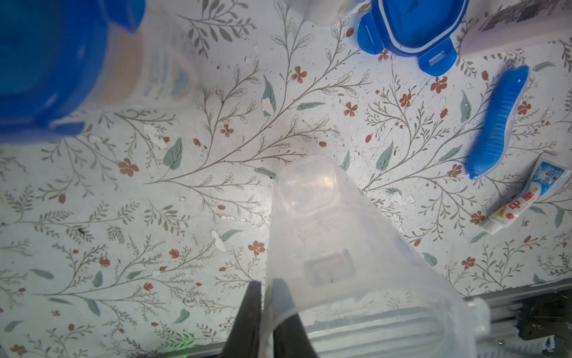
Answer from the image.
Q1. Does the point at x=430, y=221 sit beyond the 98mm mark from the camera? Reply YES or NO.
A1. YES

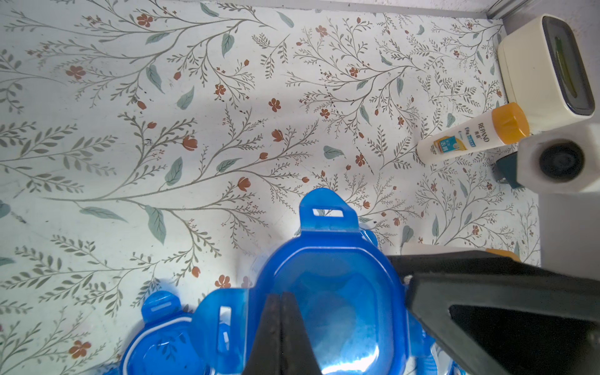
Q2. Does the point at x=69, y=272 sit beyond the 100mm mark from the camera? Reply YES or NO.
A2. YES

